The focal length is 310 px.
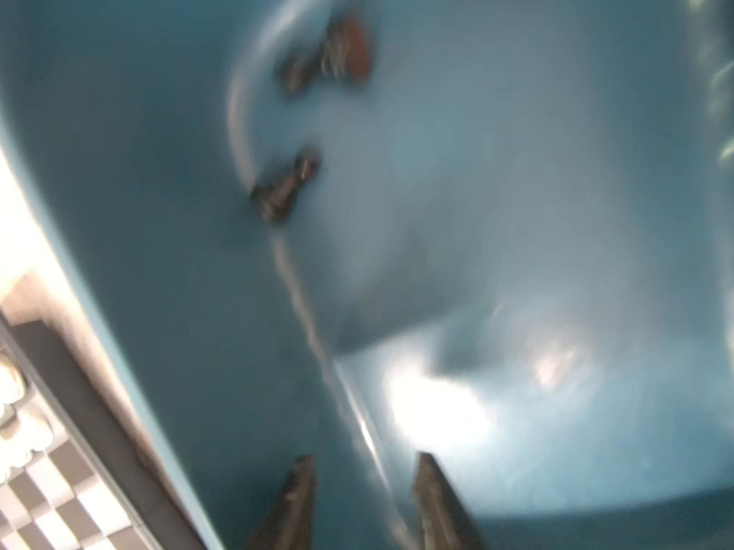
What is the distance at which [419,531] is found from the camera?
13.3cm

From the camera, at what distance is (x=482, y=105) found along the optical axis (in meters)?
0.098

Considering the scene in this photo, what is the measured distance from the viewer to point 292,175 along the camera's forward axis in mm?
116

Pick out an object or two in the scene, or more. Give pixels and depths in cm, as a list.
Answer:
- teal tray [130,248]: 8.1 cm

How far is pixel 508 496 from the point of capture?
12.0cm

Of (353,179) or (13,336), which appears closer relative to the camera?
(353,179)

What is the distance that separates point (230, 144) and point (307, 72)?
0.037 metres

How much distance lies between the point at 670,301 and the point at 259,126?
0.147 m

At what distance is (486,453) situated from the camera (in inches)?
4.69

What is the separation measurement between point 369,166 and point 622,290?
0.090 m

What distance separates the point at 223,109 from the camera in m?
0.113

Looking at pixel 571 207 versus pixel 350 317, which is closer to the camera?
pixel 571 207

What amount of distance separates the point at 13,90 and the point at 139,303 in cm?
4.7

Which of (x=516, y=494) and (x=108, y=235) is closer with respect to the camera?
(x=108, y=235)

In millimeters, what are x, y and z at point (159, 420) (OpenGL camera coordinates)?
(-53, -35, -76)

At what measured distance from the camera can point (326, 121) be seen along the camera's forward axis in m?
0.111

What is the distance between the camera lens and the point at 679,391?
9.9cm

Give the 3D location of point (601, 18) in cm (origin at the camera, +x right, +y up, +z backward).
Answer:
(6.3, 6.4, -8.8)
